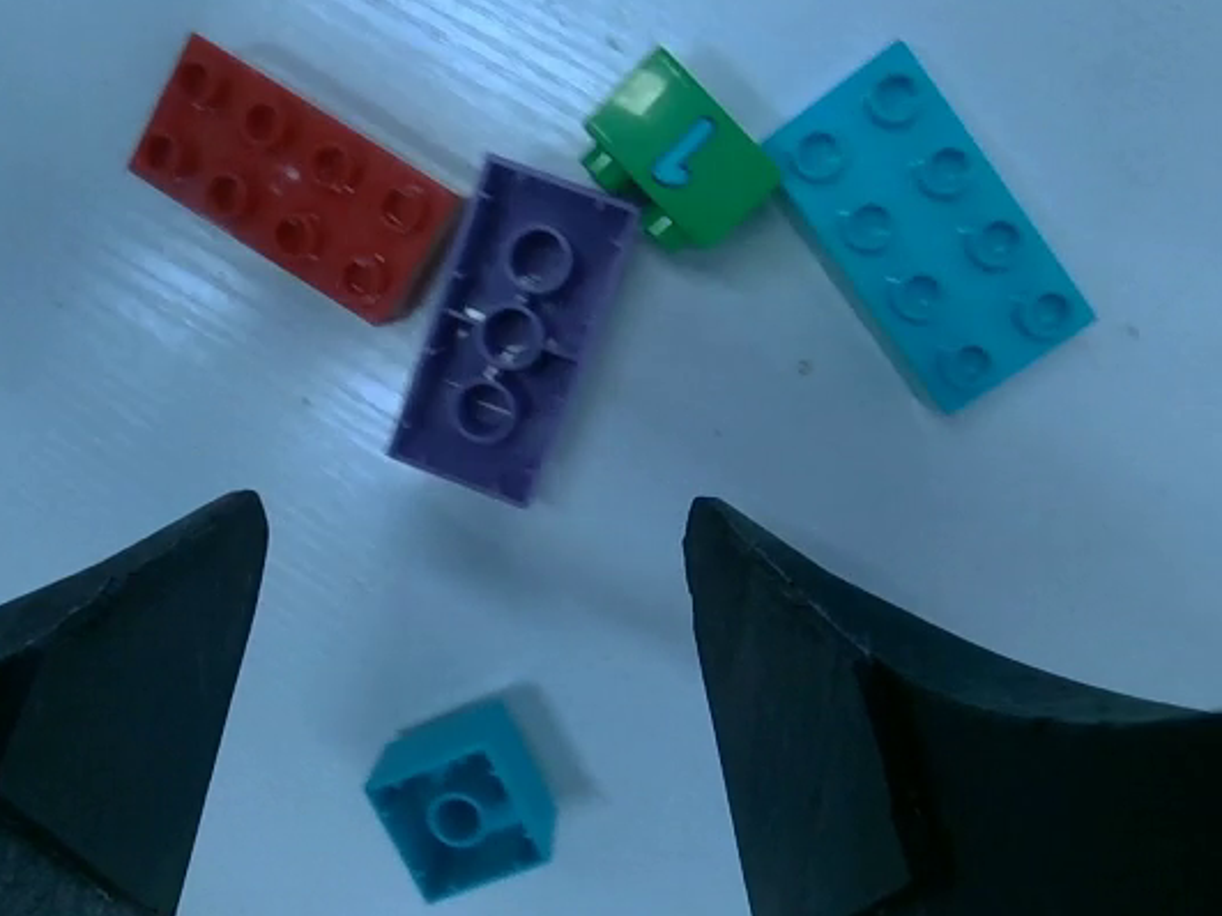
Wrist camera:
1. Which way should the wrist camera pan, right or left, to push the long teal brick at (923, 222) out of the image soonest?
Left
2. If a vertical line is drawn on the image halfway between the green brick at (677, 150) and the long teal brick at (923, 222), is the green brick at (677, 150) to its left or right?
Left
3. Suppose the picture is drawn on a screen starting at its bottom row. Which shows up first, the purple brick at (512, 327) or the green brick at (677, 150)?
The purple brick
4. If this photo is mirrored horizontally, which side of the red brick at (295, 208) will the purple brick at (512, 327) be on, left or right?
Left
